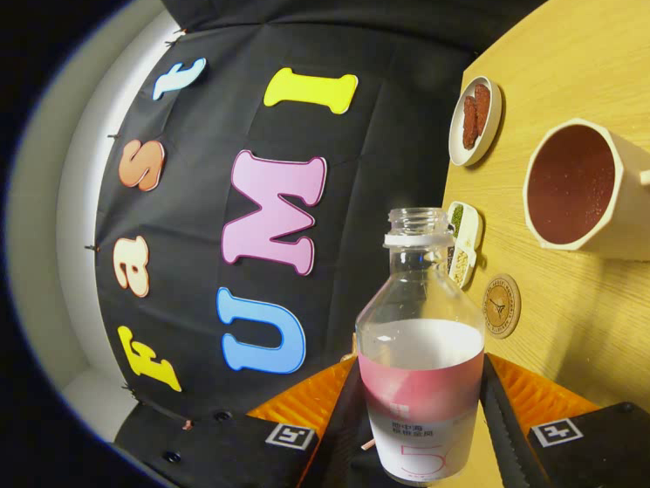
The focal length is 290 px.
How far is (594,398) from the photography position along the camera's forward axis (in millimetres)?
120

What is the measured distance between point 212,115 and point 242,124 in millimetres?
153

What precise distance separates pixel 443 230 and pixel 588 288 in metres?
0.190

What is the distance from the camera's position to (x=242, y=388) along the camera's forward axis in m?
0.858

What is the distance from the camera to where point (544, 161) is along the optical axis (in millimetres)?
134

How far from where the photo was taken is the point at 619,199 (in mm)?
72

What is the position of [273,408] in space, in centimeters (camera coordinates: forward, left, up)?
(9.9, 2.8, -7.5)

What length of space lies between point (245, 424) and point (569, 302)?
0.279m

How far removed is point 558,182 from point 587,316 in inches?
5.71

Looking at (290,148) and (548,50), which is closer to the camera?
(548,50)

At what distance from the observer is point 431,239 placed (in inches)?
4.38

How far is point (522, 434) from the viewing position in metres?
0.056

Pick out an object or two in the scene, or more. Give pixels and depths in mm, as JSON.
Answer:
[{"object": "small round dish", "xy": [476, 120], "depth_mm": 474}, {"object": "little tray", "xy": [464, 243], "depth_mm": 432}, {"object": "table", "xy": [645, 328], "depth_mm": 94}, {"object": "cream cup", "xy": [602, 192], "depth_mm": 126}, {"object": "small round coaster", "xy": [502, 305], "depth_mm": 300}]

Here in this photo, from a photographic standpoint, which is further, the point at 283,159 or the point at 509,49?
the point at 283,159

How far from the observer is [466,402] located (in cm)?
10.0

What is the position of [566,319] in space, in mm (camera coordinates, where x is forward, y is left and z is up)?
(187, -217, -85)

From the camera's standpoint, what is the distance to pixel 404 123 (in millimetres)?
735

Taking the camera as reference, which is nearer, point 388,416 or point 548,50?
point 388,416
